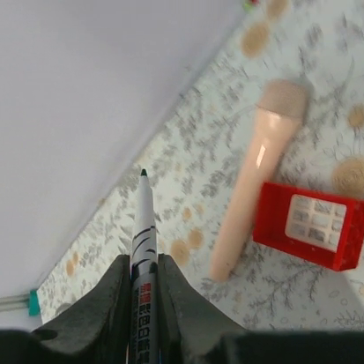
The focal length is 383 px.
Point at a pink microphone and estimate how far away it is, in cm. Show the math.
Location: (258, 176)
Endpoints: (224, 280), (291, 79)
Span in pixels = sqrt((291 - 224)^2 + (280 - 79)^2) = 212 px
Physical span: about 23.3 cm
Depth = focal length * physical span / span in pixels = 383 * 23.3 / 212 = 42.1 cm
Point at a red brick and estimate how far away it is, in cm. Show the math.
Location: (313, 224)
Endpoints: (254, 216), (363, 237)
Span in pixels = sqrt((363 - 254)^2 + (237 - 216)^2) = 111 px
Physical span: about 10.3 cm
Depth = focal length * physical span / span in pixels = 383 * 10.3 / 111 = 35.5 cm
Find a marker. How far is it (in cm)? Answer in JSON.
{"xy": [143, 220], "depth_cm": 15.4}
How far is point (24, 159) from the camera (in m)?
0.576
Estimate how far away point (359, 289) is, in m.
0.345
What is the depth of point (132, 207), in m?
0.652
